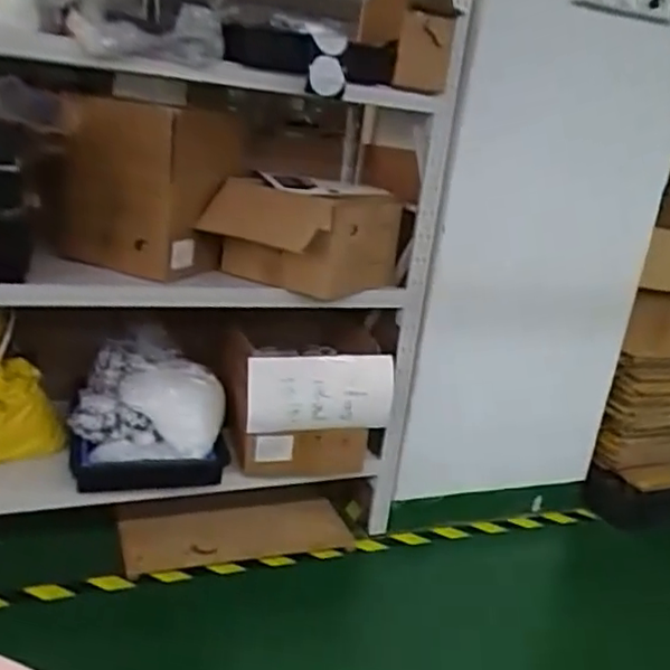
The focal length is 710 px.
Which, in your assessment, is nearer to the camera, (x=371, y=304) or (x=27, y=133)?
(x=27, y=133)

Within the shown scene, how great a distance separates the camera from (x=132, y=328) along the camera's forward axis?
6.395 feet

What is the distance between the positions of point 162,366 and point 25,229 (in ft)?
1.428

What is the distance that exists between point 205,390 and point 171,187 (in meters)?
0.491

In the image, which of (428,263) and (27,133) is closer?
(27,133)

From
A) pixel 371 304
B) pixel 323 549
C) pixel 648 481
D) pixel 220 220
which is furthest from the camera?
pixel 648 481

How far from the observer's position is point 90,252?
1522 mm

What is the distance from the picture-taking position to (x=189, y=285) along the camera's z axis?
1.533 m

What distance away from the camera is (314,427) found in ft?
5.635

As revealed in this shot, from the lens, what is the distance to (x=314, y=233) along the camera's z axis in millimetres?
1506

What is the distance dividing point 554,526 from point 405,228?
3.335ft

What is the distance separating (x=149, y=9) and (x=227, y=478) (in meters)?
1.091

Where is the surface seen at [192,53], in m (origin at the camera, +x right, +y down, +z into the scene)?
(-0.253, -0.502, 1.264)

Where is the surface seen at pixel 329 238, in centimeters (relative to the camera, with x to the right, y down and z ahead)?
(-1.2, -20.3, 149.8)

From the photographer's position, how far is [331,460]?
1.757 meters

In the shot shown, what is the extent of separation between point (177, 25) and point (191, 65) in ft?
0.237

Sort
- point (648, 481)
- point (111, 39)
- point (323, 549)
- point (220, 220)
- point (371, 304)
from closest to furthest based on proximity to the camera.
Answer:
point (111, 39) < point (220, 220) < point (371, 304) < point (323, 549) < point (648, 481)

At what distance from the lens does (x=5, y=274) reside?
138.4 cm

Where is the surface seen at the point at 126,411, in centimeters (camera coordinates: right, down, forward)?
(-47.8, 17.5, 163.1)

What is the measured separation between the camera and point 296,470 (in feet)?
5.756

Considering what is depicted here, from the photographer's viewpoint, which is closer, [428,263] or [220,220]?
[220,220]

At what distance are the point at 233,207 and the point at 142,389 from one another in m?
0.481

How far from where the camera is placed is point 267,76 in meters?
1.297
